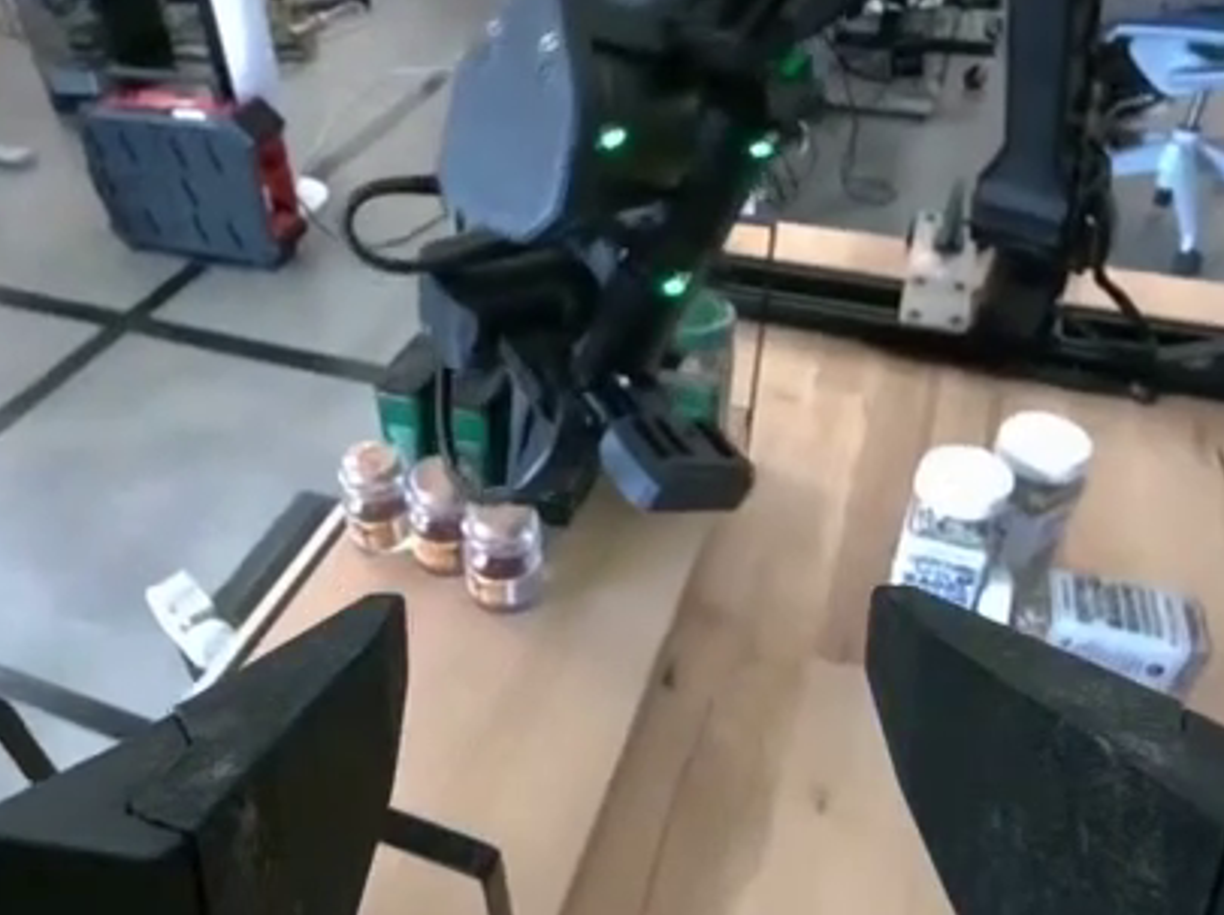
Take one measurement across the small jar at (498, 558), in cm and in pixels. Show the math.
Physical size ≈ 4.1 cm
Endpoints: (463, 558), (542, 558)
Size in the image = 542 - 463 = 79 px
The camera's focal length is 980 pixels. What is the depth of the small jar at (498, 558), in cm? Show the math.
Distance = focal length * physical size / size in the image = 980 * 4.1 / 79 = 50.9 cm
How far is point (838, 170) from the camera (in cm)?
273.7
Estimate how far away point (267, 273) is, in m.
2.551
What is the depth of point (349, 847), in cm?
8.5
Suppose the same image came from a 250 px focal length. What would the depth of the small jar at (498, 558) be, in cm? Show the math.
Distance = focal length * physical size / size in the image = 250 * 4.1 / 79 = 13.0 cm
